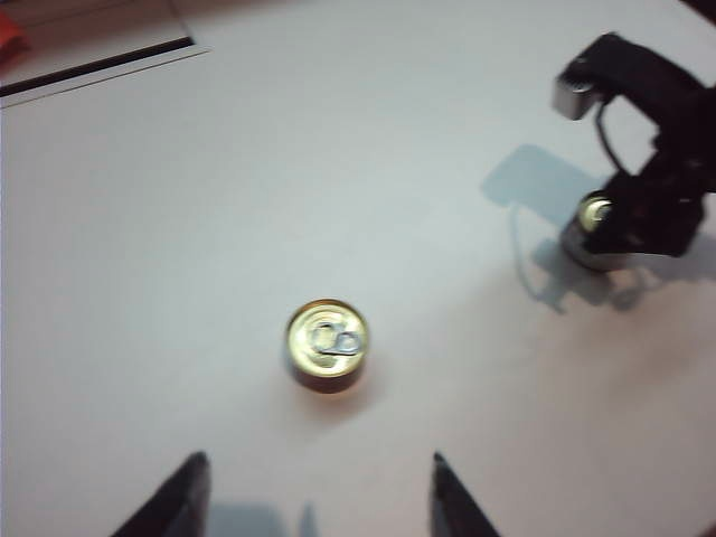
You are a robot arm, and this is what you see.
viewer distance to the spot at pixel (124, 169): 428 millimeters
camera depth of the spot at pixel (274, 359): 354 millimeters
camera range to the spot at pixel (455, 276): 397 millimeters
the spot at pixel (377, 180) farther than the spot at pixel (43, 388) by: 107 millimeters
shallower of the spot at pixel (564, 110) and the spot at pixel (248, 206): the spot at pixel (564, 110)
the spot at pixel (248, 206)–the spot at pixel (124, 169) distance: 111 millimeters
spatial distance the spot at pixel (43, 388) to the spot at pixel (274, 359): 150 millimeters
